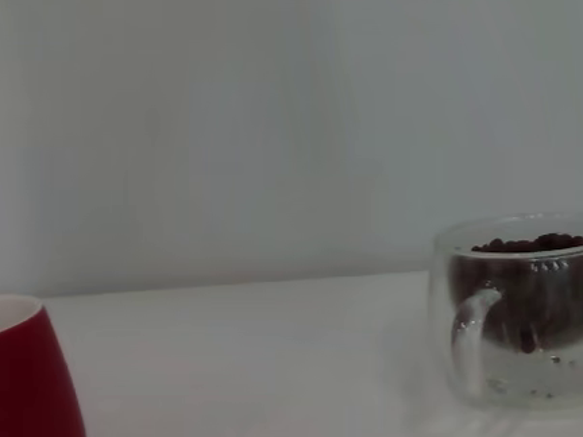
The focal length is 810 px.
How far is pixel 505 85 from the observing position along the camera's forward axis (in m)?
0.587

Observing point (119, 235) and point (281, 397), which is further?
point (119, 235)

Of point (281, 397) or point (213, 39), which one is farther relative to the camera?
point (213, 39)

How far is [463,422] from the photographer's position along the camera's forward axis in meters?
0.368

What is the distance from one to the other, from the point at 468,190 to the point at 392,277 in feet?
0.286

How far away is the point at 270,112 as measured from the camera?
0.625 m

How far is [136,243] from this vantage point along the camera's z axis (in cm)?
67.9

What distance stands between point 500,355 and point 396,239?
0.900 ft

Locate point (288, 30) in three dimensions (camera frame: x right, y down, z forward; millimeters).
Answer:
(-3, -139, 604)

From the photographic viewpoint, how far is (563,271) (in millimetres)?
356

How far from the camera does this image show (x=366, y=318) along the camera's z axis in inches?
20.98

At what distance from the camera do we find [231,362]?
1.598 ft

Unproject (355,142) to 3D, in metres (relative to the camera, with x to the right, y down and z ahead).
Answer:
(0.049, -0.058, 0.619)

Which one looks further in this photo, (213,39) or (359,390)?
(213,39)

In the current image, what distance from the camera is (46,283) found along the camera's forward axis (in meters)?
0.706

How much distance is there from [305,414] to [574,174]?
0.307 metres

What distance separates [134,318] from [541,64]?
1.141 ft

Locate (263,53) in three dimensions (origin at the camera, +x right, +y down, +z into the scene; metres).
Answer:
(-0.021, -0.124, 0.613)

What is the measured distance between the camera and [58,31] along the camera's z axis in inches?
25.13

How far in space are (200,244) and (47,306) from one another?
0.458 ft

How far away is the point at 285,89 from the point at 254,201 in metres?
0.093
